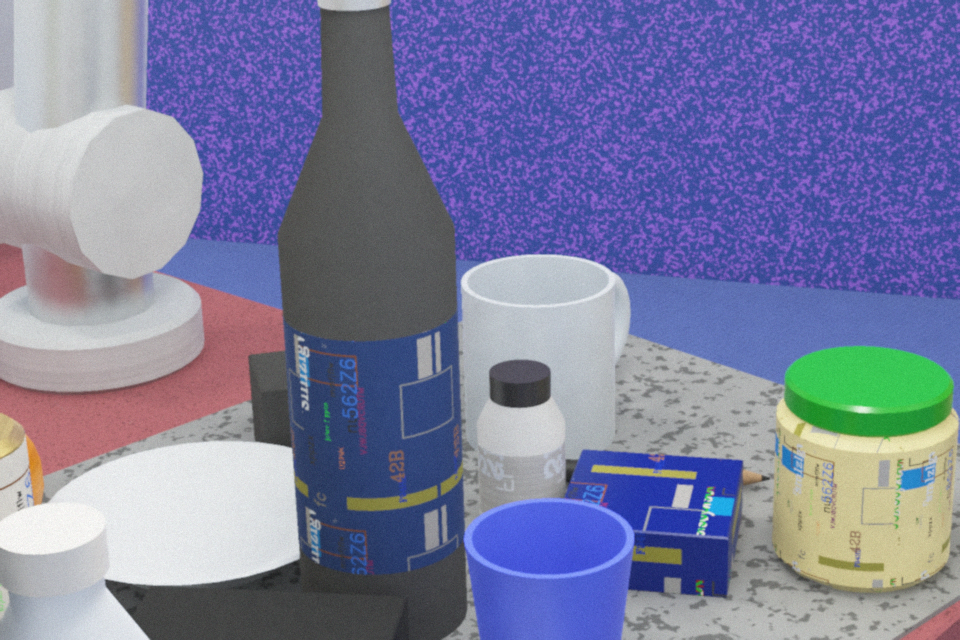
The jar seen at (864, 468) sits 837 mm from the camera.
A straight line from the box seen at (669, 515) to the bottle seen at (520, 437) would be 80 mm long.
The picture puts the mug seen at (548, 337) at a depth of 976 mm.
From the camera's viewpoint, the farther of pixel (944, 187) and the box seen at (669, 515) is pixel (944, 187).
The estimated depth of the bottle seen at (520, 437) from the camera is 890 mm.
